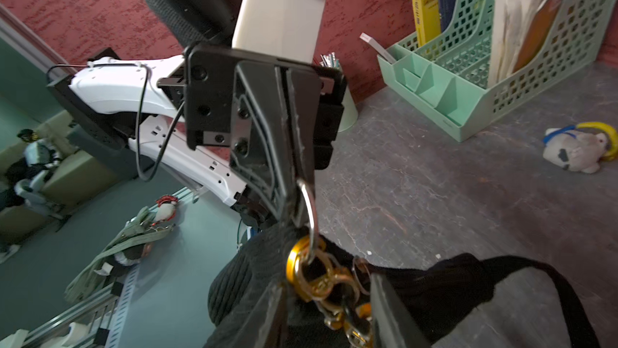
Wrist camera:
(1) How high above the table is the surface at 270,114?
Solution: 38.1 centimetres
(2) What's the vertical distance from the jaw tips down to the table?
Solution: 33.9 centimetres
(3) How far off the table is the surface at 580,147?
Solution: 5.3 centimetres
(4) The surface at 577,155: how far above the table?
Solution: 4.4 centimetres
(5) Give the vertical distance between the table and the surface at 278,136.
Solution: 37.7 centimetres
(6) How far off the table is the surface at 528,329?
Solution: 0.0 centimetres
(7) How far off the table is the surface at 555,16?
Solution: 15.4 centimetres
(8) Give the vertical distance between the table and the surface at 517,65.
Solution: 9.9 centimetres
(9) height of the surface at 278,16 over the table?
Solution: 40.1 centimetres
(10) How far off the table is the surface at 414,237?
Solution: 0.0 centimetres
